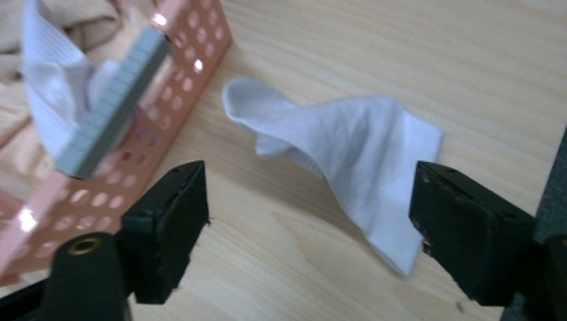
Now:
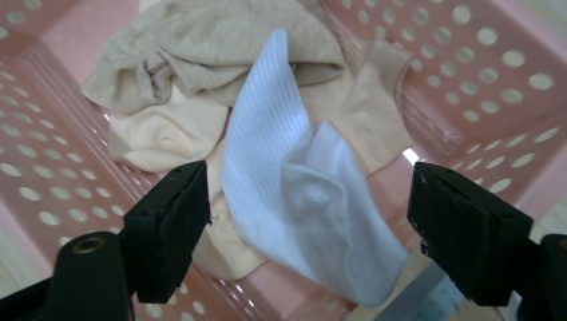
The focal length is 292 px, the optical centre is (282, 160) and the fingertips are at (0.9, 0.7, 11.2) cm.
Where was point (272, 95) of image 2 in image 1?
[44, 46]
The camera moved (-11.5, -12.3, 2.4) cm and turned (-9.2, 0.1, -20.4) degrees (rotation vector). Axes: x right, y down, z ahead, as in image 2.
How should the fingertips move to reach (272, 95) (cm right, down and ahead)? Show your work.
Match in image 1: (44, 46)
Lens distortion: small
Corrected for the turn = (44, 46) rotated by (9.2, -0.1, 20.4) degrees = (87, -99)
Parallax in y = -99 - 95 = -194 px
Pixels from centre = -99 - 160 = -259 px
Depth = (focal length · move down - pixels from centre · move ahead) / parallax = (292 · (-12.3) - (-259) · 2.4) / (-194) = (-3591.6 - (-621.6)) / (-194) = -2970 / (-194) = 15.3 cm
Right of the camera = (x - centre x) · depth / focal length = (272 - 282) · 15.3 / 292 = -0.5 cm
Down from the camera = (y - centre y) · depth / focal length = (95 - 160) · 15.3 / 292 = -3.4 cm
Offset = (right, down, depth) - fingertips = (-0.5, -3.4, 15.3) - (0.9, 0.7, 11.2) = (-1.4, -4.1, 4.1) cm
Is that point where the fingertips would close? no
